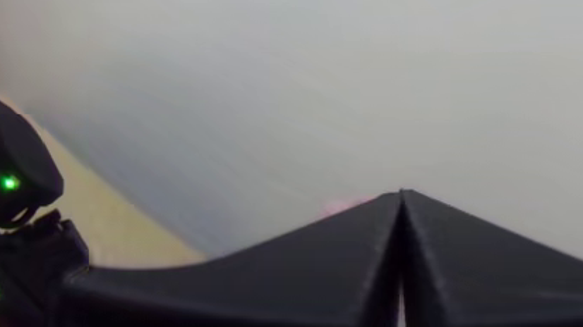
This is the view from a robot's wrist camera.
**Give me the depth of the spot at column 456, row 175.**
54.2 centimeters

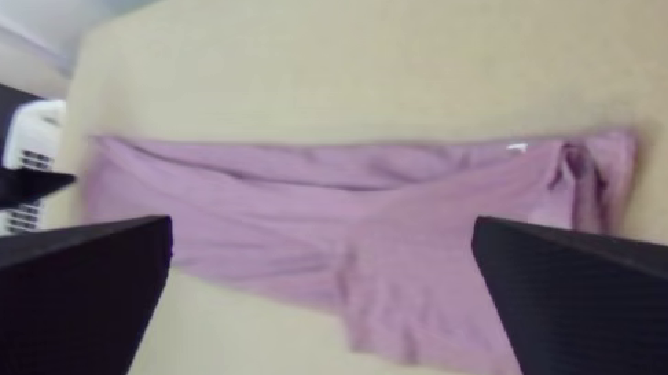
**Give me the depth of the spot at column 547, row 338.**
7.8 centimeters

